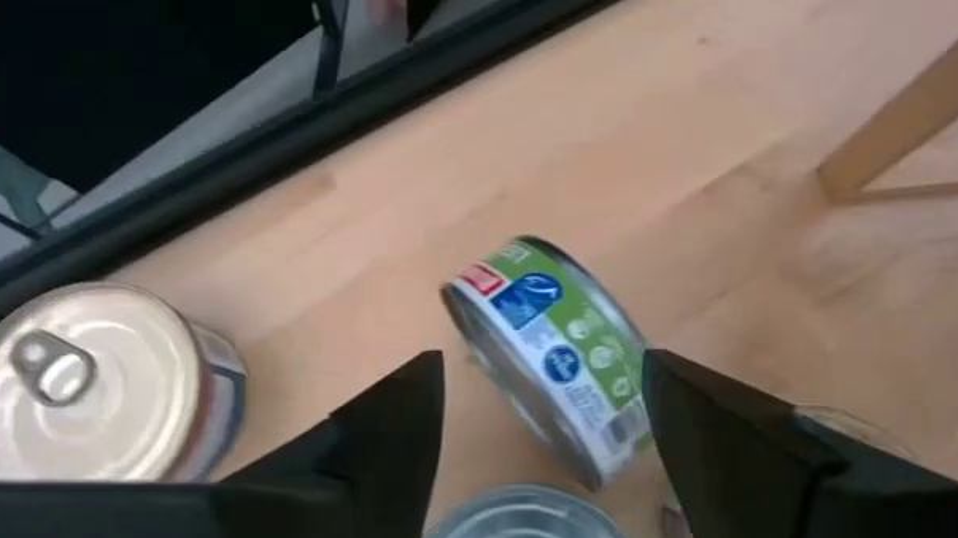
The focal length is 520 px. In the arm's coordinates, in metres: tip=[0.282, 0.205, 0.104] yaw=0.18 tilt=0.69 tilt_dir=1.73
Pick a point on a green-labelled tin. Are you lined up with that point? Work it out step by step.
Green-labelled tin: pixel (548, 353)
Spot straight below the gripper: (515, 427)
Error right in the image ≈ 0.005 m
Error up in the image ≈ 0.012 m
Image right, in the arm's axes = (cos(yaw), sin(yaw)) = (cos(0.18), sin(0.18)) = (0.984, 0.179)
Image up, in the arm's axes = (-sin(yaw), cos(yaw)) = (-0.179, 0.984)
Move = error right * image right + error up * image up = 0.005 * (0.984, 0.179) + 0.012 * (-0.179, 0.984) = (0.003, 0.013) m
Target = tip + move = (0.282, 0.205) + (0.003, 0.013) = (0.285, 0.218) m
Distance to move = sqrt(0.003^2 + 0.013^2) = 0.013 m
Lined up (within 0.02 m)? 0.013 < 0.02, so yes
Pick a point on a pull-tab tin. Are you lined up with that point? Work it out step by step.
Pull-tab tin: pixel (86, 378)
Spot straight below the gripper: (515, 427)
Error right in the image ≈ -0.156 m
Error up in the image ≈ 0.014 m
Image right, in the arm's axes = (cos(yaw), sin(yaw)) = (cos(0.18), sin(0.18)) = (0.984, 0.179)
Image up, in the arm's axes = (-sin(yaw), cos(yaw)) = (-0.179, 0.984)
Move = error right * image right + error up * image up = -0.156 * (0.984, 0.179) + 0.014 * (-0.179, 0.984) = (-0.156, -0.014) m
Target = tip + move = (0.282, 0.205) + (-0.156, -0.014) = (0.126, 0.191) m
Distance to move = sqrt((-0.156)^2 + (-0.014)^2) = 0.157 m
Lined up (within 0.02 m)? 0.157 >= 0.02, so no
